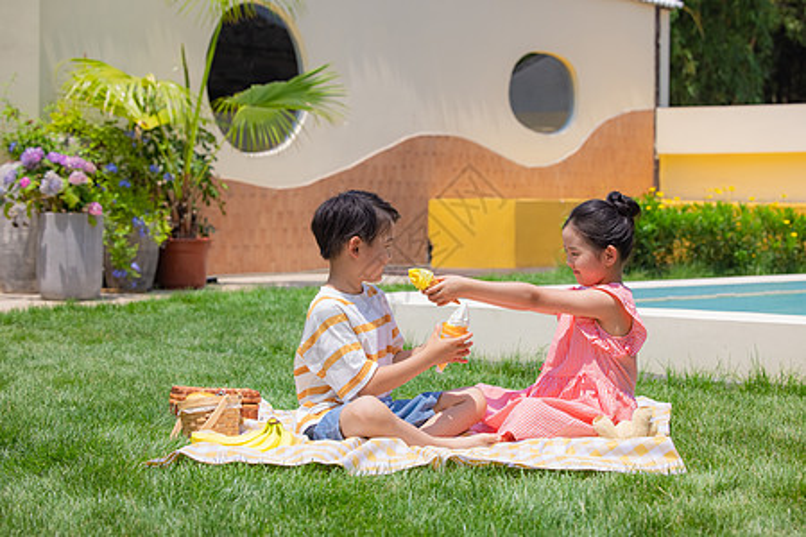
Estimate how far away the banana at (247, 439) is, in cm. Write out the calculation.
Edges: (191, 442), (283, 426)
Real span ≈ 29.7 cm
Span in the image = √((283 − 191)² + (442 − 426)²) = 93 px
Focal length ≈ 1030 px
Depth = focal length × real span ÷ span in the image = 1030 × 29.7 ÷ 93 = 328.9 cm
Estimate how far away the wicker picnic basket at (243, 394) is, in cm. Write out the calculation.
Edges: (168, 397), (260, 402)
Real span ≈ 34.4 cm
Span in the image = √((260 − 168)² + (402 − 397)²) = 92 px
Depth = focal length × real span ÷ span in the image = 1030 × 34.4 ÷ 92 = 385.1 cm
